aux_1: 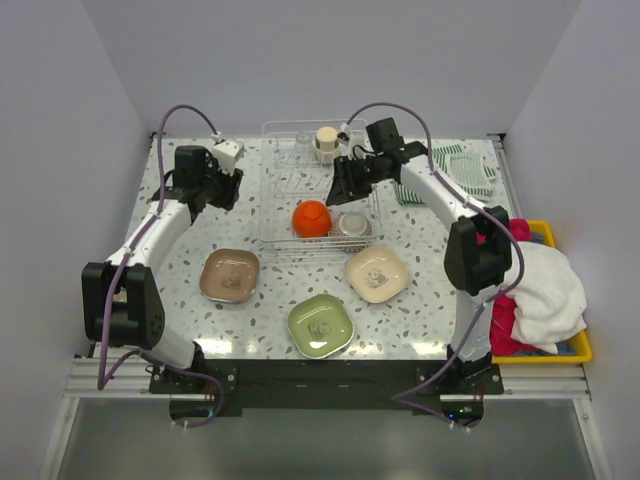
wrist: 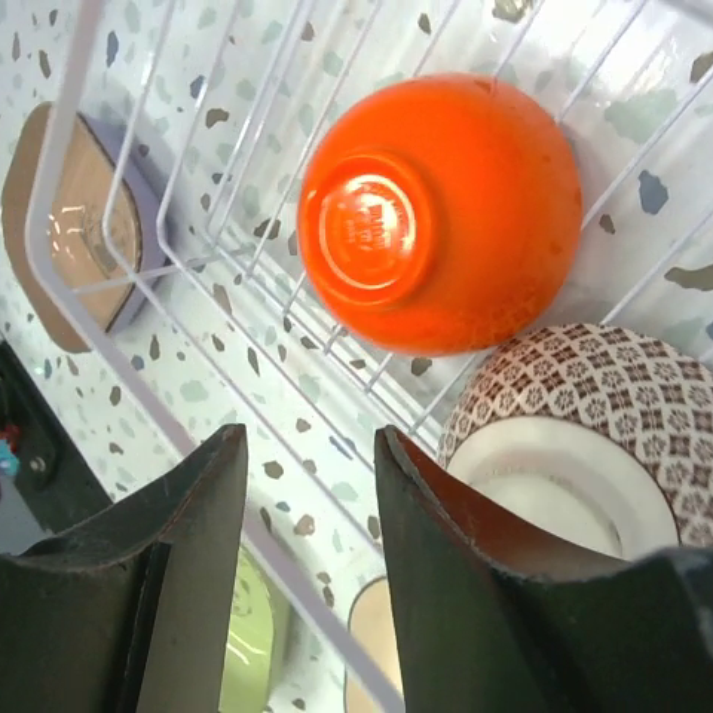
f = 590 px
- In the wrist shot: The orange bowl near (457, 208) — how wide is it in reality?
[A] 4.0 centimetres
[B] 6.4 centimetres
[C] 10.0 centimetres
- [C]
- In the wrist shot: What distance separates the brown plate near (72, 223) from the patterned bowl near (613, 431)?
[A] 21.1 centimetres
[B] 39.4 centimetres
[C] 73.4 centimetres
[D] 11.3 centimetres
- [B]
